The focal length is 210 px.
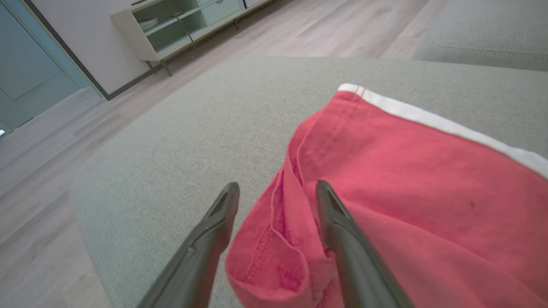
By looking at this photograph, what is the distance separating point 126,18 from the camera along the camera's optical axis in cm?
145.4

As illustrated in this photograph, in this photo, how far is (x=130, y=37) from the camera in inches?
64.02

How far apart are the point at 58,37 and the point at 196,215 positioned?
2.153 metres

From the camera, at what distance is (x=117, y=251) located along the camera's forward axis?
9.24 inches

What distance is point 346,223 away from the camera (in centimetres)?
8.0

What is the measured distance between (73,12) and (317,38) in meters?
1.767

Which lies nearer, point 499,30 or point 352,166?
point 352,166

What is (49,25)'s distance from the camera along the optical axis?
1.357m

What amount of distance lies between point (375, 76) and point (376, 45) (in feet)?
3.779

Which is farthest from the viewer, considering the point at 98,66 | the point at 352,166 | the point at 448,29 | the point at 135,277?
the point at 98,66

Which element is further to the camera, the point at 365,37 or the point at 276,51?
the point at 276,51

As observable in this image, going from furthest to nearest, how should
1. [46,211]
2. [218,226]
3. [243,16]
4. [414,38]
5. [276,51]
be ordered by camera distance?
[243,16], [276,51], [414,38], [46,211], [218,226]

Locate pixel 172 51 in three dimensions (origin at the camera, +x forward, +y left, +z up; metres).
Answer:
(1.665, 0.816, 0.960)

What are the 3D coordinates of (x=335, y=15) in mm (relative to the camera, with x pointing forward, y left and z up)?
(1706, -498, 1284)

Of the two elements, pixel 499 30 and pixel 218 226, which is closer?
pixel 218 226

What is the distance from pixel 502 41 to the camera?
1.098 feet

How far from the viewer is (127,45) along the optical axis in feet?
5.700

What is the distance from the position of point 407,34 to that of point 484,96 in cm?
130.9

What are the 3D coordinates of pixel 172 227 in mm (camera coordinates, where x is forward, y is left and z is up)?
(218, 106, -59)

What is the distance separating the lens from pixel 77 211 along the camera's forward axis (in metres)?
0.314

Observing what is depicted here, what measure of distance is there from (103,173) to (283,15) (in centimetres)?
243.2

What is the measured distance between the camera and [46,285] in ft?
2.189

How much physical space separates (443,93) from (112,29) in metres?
2.293
